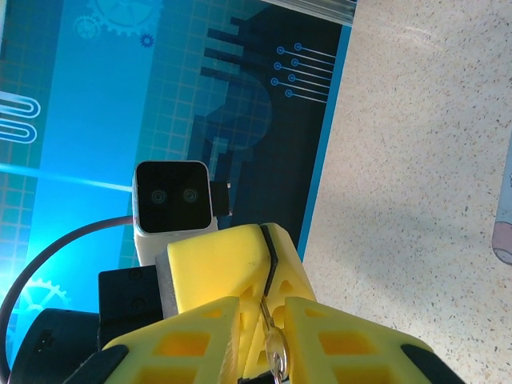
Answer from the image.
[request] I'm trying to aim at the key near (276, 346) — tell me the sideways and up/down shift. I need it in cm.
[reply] right by 0.4cm; down by 0.9cm
